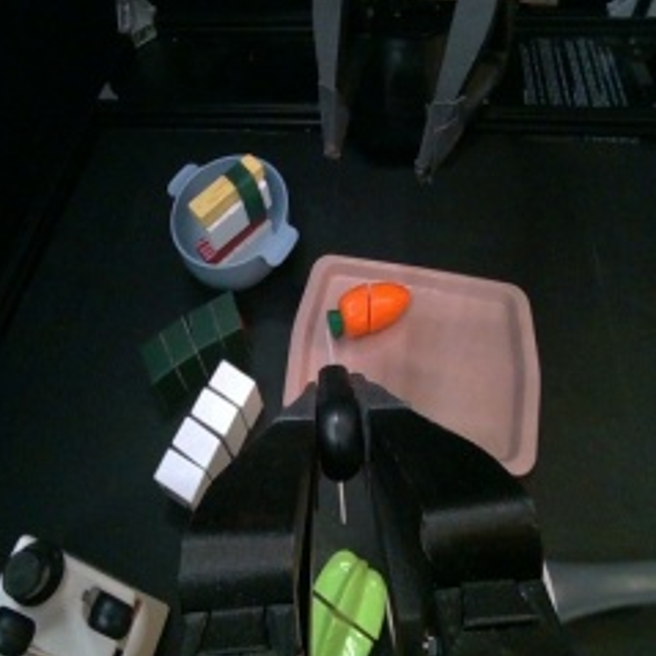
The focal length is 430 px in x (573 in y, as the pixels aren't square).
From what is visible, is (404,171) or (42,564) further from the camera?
(404,171)

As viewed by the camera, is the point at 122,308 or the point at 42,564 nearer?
the point at 42,564

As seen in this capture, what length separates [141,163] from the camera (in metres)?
0.532

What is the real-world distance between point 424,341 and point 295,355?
4.72 inches

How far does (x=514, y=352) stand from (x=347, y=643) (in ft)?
0.773

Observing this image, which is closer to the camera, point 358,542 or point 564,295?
point 358,542

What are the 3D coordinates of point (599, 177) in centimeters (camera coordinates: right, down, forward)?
(30.0, -12.5, 47.3)

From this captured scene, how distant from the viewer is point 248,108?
542mm

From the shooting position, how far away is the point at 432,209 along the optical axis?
467mm

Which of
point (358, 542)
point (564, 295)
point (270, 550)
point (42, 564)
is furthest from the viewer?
point (564, 295)

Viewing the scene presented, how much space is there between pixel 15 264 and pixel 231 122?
27.5cm

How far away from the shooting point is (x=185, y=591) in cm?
7.0

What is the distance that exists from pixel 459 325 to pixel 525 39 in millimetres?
369

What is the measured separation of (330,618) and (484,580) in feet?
0.787

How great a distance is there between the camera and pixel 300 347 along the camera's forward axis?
397 mm

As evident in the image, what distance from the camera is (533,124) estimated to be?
503mm

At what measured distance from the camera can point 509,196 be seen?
0.469 metres

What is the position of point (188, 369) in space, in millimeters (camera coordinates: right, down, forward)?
(-126, 28, 386)

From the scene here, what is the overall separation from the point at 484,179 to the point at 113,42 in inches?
20.94

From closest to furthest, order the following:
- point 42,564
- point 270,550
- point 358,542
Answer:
point 270,550, point 42,564, point 358,542

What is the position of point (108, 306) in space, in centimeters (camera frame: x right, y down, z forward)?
(-22.9, -1.7, 44.6)

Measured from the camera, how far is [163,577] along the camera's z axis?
13.15 inches

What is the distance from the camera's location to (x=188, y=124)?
550 millimetres
